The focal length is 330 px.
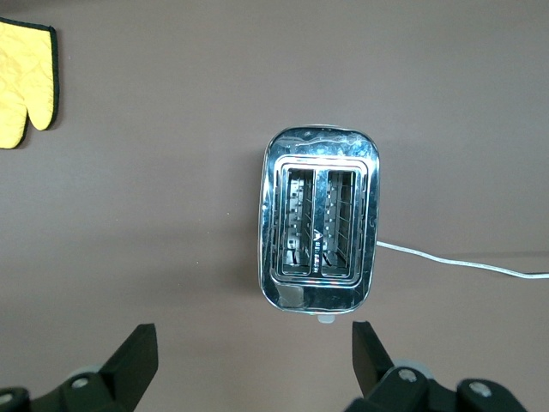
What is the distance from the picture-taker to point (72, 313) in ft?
2.07

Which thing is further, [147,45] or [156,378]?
[156,378]

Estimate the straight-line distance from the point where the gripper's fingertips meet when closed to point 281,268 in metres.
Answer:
0.28

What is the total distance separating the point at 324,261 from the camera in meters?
0.46

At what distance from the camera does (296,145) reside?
41.9 cm

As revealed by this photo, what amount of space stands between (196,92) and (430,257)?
20.63 inches

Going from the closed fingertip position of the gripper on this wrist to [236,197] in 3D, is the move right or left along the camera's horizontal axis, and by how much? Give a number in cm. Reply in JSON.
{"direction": "left", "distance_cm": 6.3}

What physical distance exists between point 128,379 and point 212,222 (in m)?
0.50

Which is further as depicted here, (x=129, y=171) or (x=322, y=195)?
(x=129, y=171)

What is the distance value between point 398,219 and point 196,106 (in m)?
0.42

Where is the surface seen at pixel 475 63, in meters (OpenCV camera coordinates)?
(0.354, -0.255, 0.585)

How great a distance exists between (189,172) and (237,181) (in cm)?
9.0

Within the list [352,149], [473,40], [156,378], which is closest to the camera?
[352,149]

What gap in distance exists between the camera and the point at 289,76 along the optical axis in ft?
1.95

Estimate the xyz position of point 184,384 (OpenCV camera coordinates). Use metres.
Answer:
(-0.178, 0.345, 0.641)

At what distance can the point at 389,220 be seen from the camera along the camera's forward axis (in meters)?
0.61

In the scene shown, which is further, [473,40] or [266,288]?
[473,40]

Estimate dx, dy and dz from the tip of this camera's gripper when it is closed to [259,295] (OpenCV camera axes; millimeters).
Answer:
(-21, 106, 460)

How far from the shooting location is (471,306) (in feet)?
2.02

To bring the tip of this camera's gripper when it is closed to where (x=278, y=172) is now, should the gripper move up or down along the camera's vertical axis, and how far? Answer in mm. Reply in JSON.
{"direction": "up", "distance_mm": 105}

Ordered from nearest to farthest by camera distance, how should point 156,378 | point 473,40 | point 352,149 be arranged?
point 352,149 → point 473,40 → point 156,378

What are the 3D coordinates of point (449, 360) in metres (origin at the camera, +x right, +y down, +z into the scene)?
(0.330, 0.292, 0.626)

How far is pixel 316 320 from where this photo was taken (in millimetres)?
626

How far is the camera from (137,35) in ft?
1.95

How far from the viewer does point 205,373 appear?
0.64 meters

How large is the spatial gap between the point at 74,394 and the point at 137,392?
0.03 m

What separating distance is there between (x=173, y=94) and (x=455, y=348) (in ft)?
2.32
